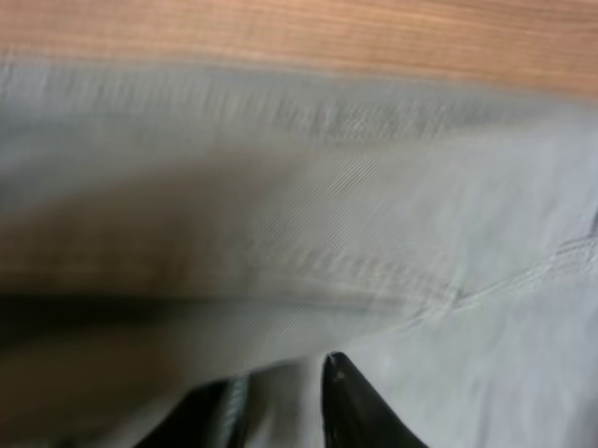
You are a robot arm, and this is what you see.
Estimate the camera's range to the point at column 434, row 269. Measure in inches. 7.0 inches
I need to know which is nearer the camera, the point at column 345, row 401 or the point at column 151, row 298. The point at column 345, row 401
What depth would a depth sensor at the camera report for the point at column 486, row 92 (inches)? 7.8 inches
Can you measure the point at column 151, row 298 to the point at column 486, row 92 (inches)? 7.0 inches
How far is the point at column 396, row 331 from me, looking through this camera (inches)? 6.7 inches
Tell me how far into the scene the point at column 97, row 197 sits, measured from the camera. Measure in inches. 5.2 inches
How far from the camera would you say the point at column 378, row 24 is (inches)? 7.0 inches
